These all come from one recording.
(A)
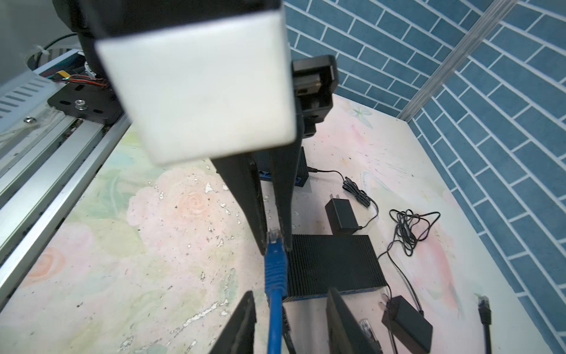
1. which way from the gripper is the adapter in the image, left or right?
right
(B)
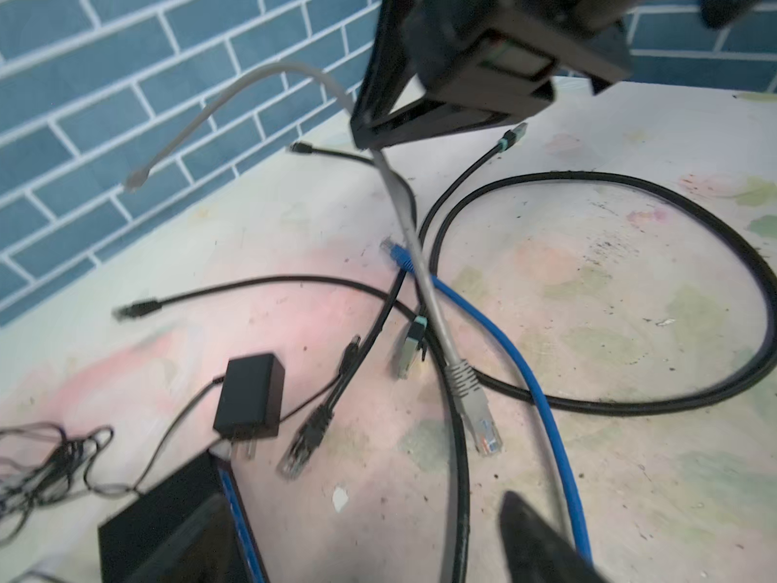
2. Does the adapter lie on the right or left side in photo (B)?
left
